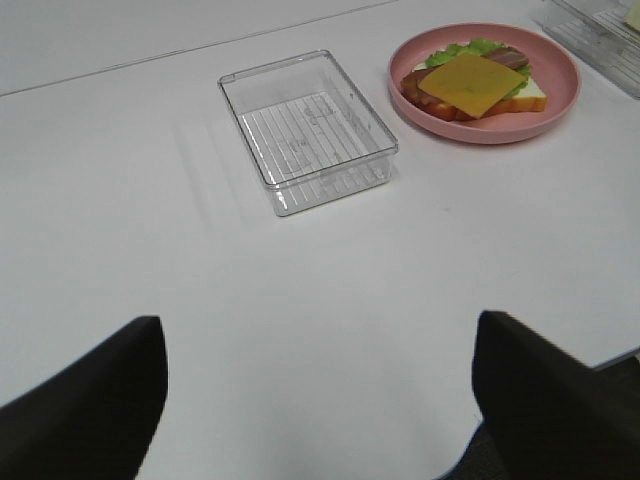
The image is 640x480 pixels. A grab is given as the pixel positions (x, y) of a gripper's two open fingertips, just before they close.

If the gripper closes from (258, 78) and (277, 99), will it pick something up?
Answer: Yes

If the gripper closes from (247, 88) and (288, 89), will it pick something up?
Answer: No

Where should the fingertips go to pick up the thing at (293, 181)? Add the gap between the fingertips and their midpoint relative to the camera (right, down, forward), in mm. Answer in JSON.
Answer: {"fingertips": [[340, 127], [390, 123]], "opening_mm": 54, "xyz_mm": [50, -99, 528]}

